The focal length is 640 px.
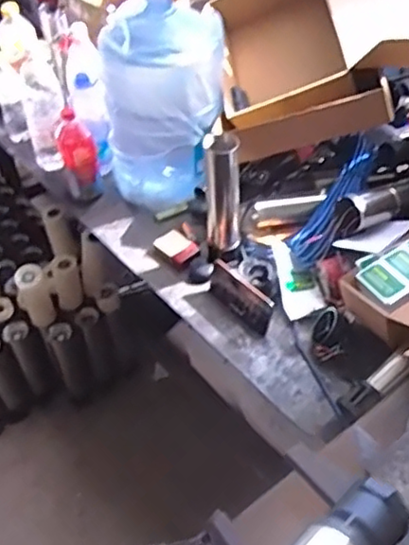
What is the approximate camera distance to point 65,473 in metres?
1.82

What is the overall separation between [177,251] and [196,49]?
1.385ft

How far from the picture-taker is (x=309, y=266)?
126.6cm

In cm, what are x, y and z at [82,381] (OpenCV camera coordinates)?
(-34.4, 31.0, 188.2)

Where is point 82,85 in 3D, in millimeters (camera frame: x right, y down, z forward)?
(-285, -443, 1506)

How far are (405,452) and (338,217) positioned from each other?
605 mm

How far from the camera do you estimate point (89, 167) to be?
1494 mm

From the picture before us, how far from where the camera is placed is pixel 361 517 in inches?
19.92

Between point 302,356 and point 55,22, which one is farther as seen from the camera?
point 55,22

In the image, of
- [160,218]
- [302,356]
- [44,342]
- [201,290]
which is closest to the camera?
[302,356]

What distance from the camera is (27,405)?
186.2 centimetres

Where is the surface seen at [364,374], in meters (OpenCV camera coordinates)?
(0.277, 0.175, 1.094)

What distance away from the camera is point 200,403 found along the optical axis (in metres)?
1.93

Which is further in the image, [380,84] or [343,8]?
[343,8]

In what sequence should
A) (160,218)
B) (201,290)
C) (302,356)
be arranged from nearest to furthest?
(302,356)
(201,290)
(160,218)

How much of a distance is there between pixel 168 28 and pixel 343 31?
15.20 inches

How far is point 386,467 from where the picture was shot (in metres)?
0.72

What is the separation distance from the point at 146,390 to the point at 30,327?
407 millimetres

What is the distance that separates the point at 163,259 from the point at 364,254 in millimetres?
437

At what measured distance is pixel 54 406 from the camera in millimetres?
1877

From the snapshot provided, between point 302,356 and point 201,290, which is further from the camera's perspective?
point 201,290

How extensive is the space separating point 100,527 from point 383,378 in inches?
41.11

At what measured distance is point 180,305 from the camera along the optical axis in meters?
1.28
